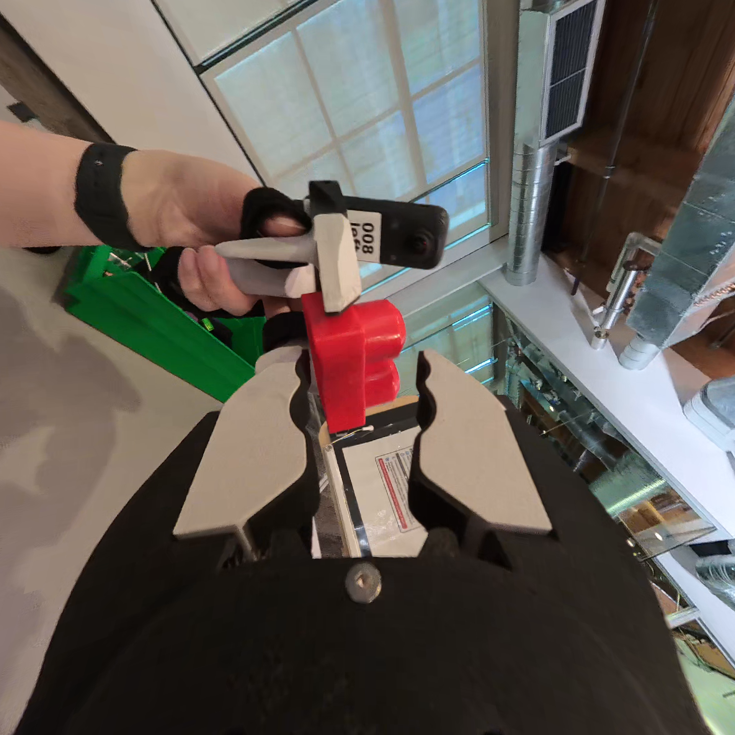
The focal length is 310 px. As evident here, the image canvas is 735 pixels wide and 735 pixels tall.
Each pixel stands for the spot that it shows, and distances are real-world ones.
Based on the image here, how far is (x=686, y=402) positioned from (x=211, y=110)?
13.184 ft

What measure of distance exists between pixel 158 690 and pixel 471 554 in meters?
0.056

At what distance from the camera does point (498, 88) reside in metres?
2.583

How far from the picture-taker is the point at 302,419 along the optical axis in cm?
10.1

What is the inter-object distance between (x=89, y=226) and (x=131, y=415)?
0.777 ft

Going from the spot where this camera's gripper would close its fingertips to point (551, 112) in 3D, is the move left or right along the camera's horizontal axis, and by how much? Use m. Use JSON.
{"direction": "right", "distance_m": 1.206}

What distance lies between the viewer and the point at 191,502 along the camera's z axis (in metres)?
0.067

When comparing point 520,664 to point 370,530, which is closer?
point 520,664

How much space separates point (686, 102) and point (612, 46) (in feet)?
2.222

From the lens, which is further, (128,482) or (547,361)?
(547,361)

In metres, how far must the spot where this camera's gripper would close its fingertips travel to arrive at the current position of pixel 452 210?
3.769

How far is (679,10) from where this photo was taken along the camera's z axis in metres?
1.788

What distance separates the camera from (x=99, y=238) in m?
0.223

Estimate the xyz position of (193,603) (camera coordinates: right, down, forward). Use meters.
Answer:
(-0.027, 0.037, 0.048)

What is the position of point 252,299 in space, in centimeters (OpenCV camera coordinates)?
(-7.5, -4.5, 20.1)

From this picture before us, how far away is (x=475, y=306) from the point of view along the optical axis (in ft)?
15.264

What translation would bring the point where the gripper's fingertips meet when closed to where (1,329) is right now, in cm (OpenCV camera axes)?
(-33.8, -2.9, 14.1)

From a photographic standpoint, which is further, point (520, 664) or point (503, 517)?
point (503, 517)

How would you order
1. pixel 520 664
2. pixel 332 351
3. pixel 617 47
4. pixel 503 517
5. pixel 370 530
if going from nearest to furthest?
pixel 520 664, pixel 503 517, pixel 332 351, pixel 370 530, pixel 617 47

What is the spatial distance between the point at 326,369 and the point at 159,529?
71 millimetres

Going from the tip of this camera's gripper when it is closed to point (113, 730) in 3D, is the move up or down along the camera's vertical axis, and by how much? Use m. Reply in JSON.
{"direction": "down", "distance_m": 0.050}

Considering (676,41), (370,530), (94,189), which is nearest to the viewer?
(94,189)

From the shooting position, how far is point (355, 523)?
47.2 centimetres

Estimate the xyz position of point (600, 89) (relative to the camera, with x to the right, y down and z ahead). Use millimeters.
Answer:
(1804, -2154, 2392)

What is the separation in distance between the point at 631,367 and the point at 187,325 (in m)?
3.312

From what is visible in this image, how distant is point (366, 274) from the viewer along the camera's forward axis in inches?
142.83

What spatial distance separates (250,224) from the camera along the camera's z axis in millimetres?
150
